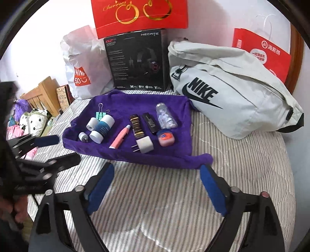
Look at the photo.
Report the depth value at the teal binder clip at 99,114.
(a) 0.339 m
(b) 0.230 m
(a)
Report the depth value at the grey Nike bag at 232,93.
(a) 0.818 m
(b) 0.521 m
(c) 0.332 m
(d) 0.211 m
(d)
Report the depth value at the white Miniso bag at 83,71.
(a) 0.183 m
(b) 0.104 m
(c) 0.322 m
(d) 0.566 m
(c)
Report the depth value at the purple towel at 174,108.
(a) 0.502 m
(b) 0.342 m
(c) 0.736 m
(b)
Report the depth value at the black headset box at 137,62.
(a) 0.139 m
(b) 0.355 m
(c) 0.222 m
(b)
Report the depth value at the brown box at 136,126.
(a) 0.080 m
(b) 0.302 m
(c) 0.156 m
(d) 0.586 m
(b)
